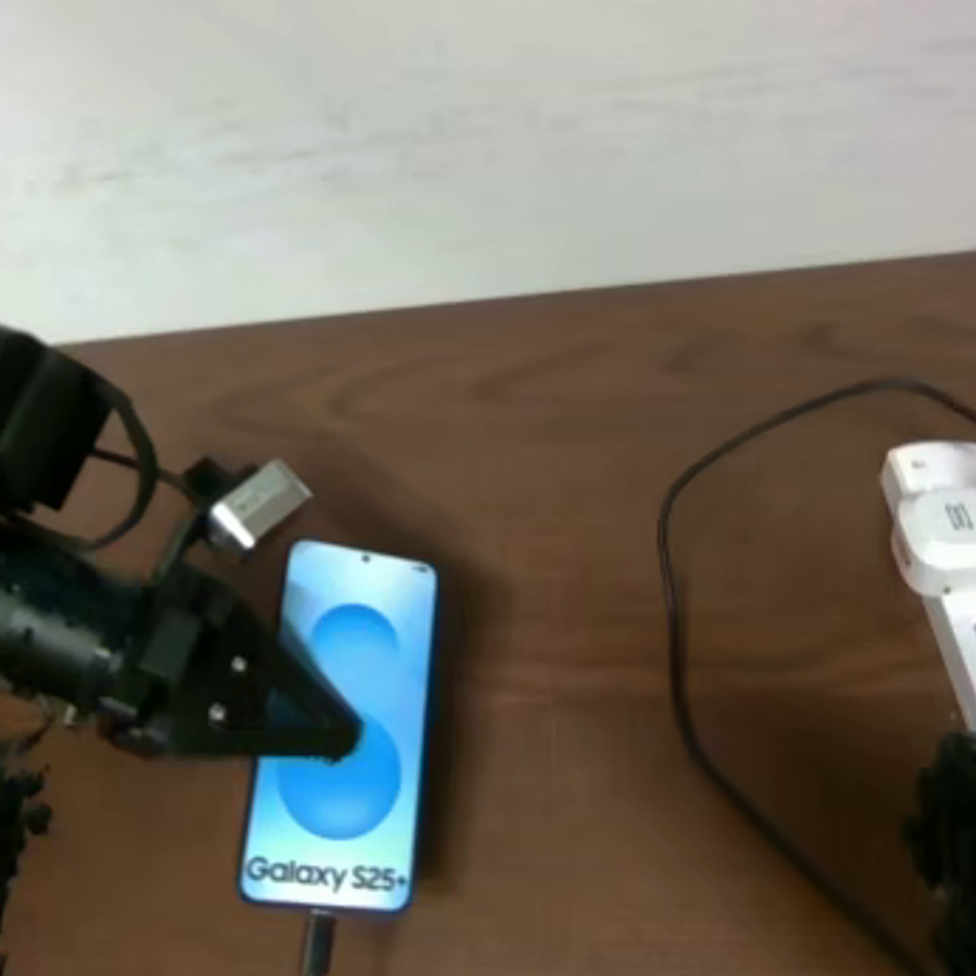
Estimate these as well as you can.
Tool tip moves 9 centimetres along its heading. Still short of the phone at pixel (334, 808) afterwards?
Yes.
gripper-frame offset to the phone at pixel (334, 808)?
4.9 centimetres left; 20.3 centimetres down; 22.3 centimetres forward.
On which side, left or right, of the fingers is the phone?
Left.
